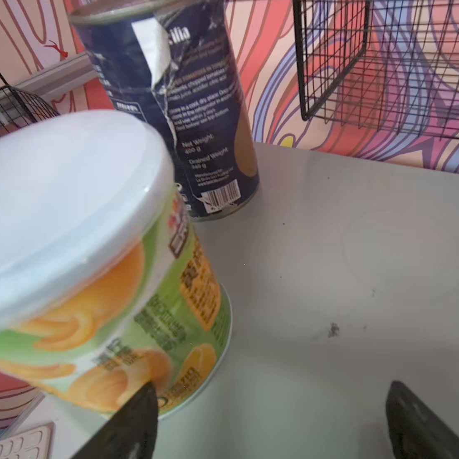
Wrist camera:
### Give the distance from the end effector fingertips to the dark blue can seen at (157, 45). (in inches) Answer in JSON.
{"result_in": 5.3}

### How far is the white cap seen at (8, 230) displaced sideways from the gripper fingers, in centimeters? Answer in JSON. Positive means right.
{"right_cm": -5.9}

